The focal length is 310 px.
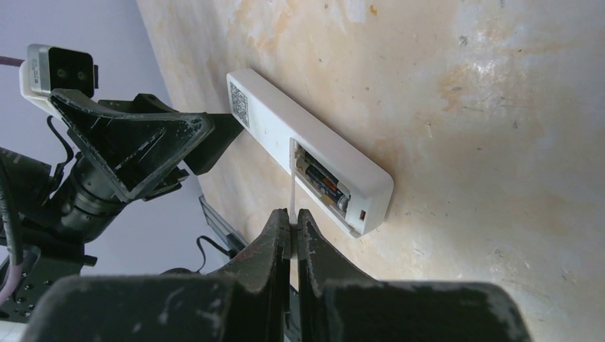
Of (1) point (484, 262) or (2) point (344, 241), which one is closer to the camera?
(1) point (484, 262)

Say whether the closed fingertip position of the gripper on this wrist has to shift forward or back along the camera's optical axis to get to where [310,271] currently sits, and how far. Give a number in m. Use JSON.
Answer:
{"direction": "back", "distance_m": 0.073}

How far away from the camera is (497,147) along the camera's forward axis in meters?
0.10

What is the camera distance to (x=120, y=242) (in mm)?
645

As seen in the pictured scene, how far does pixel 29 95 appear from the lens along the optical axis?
262 mm

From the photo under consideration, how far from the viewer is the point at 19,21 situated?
50.8cm

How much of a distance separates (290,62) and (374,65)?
6.9 cm

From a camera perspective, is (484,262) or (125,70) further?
(125,70)

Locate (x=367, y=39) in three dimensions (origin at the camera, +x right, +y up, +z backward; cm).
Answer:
(2.7, 5.6, -12.8)

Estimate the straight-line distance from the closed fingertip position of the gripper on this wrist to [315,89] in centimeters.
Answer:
7.3

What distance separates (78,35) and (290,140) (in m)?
0.59

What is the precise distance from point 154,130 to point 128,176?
1.63 inches

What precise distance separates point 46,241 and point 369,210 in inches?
12.00

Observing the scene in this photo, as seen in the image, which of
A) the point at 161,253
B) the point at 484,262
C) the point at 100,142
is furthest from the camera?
the point at 161,253

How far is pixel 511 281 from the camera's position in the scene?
0.11 meters

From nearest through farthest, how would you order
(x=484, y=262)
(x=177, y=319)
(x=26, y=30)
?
(x=177, y=319)
(x=484, y=262)
(x=26, y=30)

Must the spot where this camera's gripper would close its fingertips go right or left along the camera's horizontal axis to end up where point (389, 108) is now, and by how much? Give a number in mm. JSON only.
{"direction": "right", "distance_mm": 41}

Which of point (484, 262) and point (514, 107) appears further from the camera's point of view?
point (484, 262)

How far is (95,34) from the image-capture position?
560 millimetres

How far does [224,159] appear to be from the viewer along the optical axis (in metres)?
0.40

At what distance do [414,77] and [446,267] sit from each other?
84mm

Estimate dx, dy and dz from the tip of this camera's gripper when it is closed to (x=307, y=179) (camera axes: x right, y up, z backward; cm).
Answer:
(0.7, 1.7, -2.7)

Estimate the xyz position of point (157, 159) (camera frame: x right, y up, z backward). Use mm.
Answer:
(-109, 10, -231)

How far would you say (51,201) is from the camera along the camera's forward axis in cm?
28.1

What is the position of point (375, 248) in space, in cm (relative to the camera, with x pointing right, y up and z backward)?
(4.2, -4.4, -17.8)

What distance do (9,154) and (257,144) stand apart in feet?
0.69

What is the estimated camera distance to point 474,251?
0.12 meters
